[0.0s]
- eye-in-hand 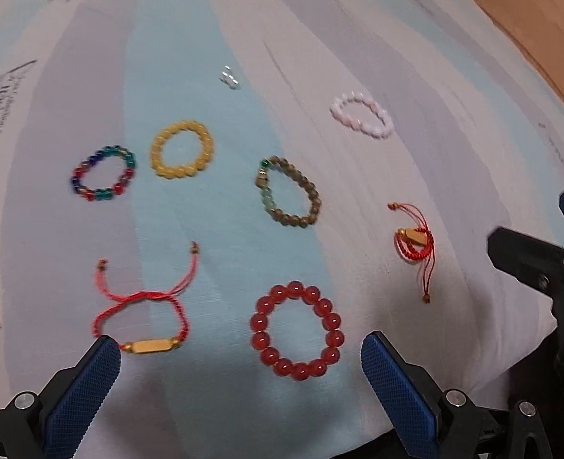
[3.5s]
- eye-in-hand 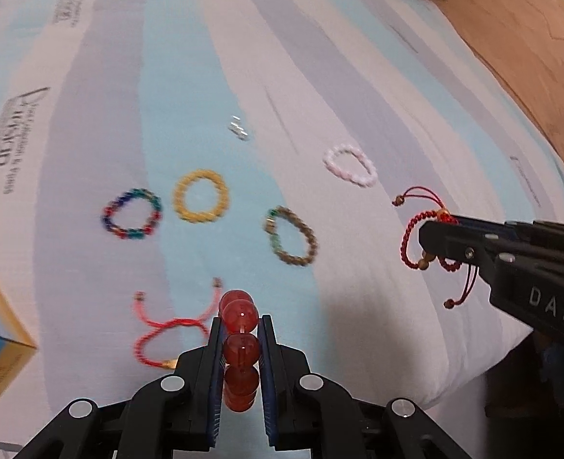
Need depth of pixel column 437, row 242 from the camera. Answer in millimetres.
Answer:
around 148 millimeters
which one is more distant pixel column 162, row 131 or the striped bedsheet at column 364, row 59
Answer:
the striped bedsheet at column 364, row 59
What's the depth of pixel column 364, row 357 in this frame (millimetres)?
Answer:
around 284 millimeters
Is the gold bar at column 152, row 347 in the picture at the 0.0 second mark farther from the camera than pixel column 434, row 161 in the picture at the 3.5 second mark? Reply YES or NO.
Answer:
NO
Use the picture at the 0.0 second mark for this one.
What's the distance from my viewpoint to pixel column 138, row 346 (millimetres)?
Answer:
around 184 millimeters
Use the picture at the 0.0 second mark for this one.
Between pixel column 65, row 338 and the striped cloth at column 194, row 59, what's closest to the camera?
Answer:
pixel column 65, row 338
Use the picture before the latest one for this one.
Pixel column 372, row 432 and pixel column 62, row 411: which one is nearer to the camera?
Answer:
pixel column 62, row 411
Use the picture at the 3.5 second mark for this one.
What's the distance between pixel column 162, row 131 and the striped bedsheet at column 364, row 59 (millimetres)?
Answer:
around 518 millimeters
